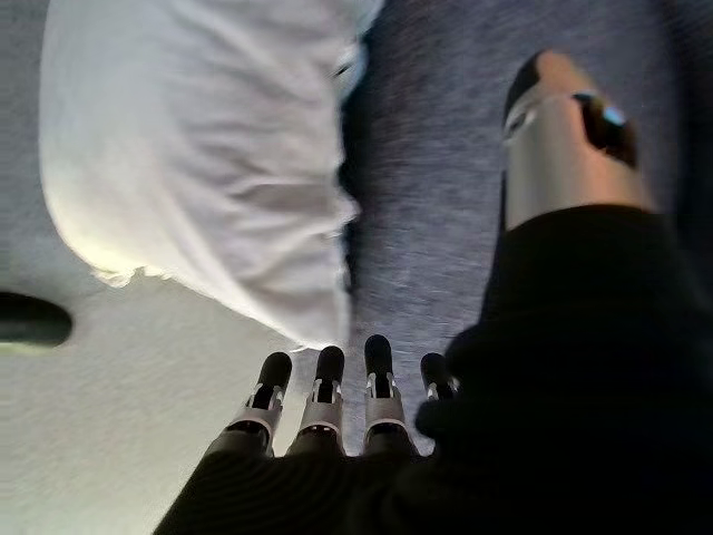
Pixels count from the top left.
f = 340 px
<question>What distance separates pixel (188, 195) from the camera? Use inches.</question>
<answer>8.1 in</answer>
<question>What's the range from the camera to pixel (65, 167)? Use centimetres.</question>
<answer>27.9 cm</answer>
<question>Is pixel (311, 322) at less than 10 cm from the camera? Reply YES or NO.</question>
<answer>NO</answer>
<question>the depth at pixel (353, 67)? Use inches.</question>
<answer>9.6 in</answer>
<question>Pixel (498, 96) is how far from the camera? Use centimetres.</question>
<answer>23.7 cm</answer>
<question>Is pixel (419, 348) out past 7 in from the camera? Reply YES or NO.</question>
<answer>YES</answer>
